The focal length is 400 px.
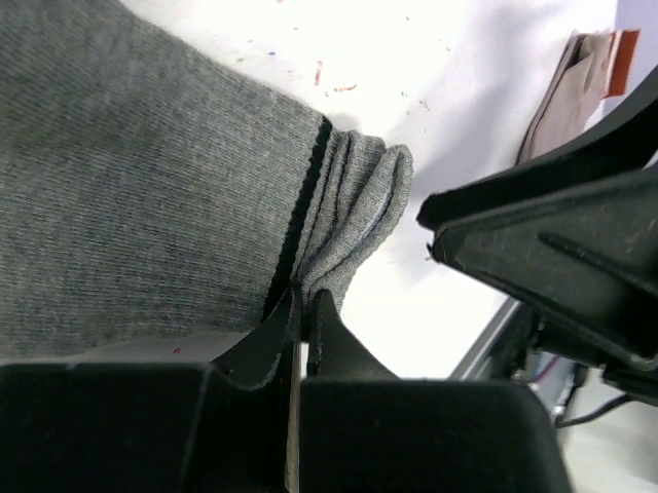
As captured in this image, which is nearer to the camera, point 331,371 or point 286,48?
point 331,371

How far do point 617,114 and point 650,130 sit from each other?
15 mm

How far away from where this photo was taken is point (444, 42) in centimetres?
20.4

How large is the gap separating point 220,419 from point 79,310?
0.076 meters

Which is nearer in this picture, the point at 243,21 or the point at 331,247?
the point at 243,21

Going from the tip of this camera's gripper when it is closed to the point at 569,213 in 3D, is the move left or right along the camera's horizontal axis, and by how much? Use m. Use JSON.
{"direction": "right", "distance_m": 0.084}

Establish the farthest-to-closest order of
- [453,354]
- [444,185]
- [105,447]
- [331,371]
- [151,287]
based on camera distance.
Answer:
[453,354] → [444,185] → [151,287] → [331,371] → [105,447]

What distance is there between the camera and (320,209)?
0.147m

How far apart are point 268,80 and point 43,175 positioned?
7.2 cm

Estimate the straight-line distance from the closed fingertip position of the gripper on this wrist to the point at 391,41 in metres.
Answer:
0.115

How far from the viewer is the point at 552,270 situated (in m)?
0.137

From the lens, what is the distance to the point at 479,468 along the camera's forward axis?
2.9 cm

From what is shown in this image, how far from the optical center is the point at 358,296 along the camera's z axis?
19.1 cm

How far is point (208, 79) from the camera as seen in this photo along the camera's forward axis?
11.4 cm

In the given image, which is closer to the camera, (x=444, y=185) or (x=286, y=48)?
(x=286, y=48)

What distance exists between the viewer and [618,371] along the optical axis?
0.348 meters

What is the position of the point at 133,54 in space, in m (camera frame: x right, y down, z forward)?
(-0.047, -0.047, 0.097)

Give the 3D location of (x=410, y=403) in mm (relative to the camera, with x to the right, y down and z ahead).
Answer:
(7, 12, 32)

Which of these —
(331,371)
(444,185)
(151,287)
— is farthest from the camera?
(444,185)

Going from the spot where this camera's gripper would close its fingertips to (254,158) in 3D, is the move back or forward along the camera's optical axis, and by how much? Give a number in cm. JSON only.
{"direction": "back", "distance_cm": 2.2}

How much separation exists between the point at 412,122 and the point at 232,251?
118 mm

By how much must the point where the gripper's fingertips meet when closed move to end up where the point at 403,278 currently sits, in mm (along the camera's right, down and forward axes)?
(47, -2, 70)

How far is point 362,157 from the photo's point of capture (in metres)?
0.145

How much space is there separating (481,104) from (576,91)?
176 mm

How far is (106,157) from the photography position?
97 mm

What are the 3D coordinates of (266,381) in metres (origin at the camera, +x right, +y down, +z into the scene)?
(-0.010, 0.021, 0.065)

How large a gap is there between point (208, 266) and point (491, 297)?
273 mm
